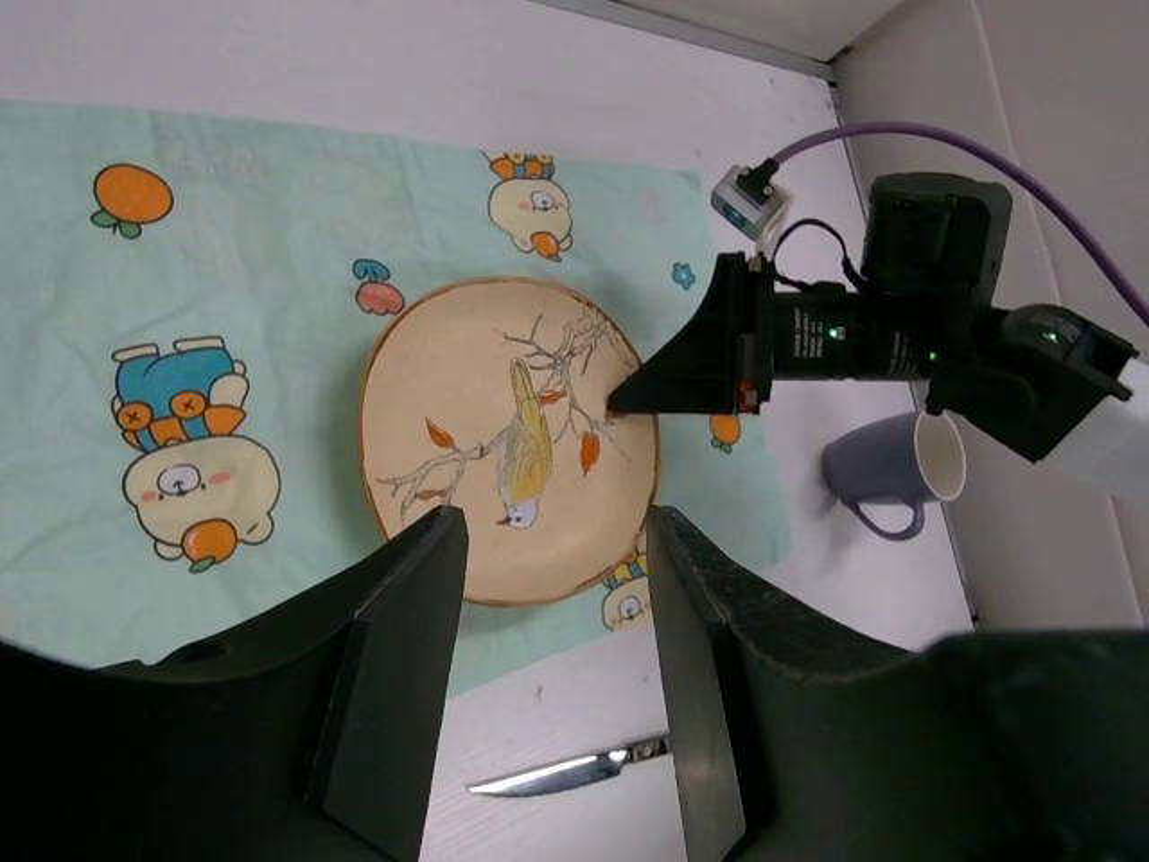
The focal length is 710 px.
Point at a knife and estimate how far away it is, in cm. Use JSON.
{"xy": [584, 771], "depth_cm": 46.2}
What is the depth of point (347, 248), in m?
0.432
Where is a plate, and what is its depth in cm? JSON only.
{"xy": [489, 385], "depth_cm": 43.6}
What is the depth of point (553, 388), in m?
0.456
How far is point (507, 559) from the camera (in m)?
0.422
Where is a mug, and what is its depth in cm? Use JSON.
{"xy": [903, 458], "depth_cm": 59.4}
